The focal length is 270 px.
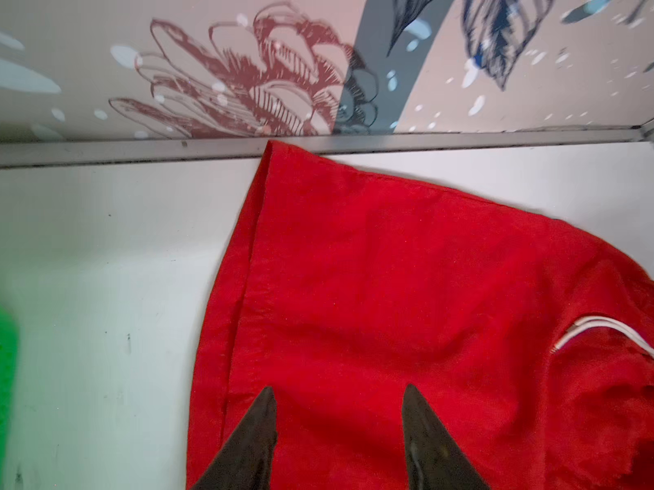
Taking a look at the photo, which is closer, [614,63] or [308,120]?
[308,120]

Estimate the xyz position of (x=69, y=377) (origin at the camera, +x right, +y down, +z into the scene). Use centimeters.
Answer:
(-18.4, 8.8, 20.7)

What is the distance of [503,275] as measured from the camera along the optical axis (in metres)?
0.31

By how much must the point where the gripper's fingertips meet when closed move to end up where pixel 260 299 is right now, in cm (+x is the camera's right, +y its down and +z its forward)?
(-6.1, -0.5, 15.1)

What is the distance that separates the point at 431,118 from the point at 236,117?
0.25 m

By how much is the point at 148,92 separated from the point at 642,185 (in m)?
0.71

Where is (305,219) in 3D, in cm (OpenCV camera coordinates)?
(-2.1, -2.4, 27.6)

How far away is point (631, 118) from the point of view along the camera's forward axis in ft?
1.58

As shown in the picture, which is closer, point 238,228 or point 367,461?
point 367,461

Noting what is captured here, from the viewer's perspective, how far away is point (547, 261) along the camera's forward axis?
0.33 meters

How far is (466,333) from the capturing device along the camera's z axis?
27.9 cm

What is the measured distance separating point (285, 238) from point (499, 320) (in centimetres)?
24.2

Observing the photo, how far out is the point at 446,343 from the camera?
271 millimetres

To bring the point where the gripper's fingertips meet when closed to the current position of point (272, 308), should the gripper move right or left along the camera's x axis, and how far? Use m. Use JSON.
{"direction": "left", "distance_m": 0.051}

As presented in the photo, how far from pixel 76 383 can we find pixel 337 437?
0.20 m

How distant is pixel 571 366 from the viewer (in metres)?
0.29

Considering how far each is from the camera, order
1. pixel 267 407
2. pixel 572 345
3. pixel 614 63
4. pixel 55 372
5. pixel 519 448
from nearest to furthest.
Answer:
pixel 267 407 < pixel 55 372 < pixel 519 448 < pixel 572 345 < pixel 614 63

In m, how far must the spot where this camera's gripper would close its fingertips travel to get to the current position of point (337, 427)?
0.16

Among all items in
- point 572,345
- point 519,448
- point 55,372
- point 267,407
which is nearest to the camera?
point 267,407

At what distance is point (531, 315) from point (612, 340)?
0.353 ft

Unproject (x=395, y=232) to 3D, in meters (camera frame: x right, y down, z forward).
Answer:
(0.074, -0.013, 0.294)

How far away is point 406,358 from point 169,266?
0.23m

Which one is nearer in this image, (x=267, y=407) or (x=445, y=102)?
(x=267, y=407)

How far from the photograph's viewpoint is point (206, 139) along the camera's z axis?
0.998 ft

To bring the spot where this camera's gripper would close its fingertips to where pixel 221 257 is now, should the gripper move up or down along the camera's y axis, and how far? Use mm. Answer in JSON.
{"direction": "up", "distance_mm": 38}

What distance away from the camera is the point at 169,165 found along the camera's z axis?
269 millimetres

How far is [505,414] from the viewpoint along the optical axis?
25.3 centimetres
